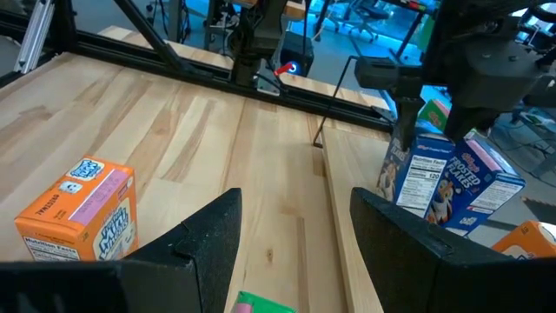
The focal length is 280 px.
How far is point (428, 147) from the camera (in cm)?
29.7
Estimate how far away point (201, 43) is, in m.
2.39
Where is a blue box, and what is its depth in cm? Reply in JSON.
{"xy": [412, 169], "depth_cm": 30.9}
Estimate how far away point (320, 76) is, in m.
2.77
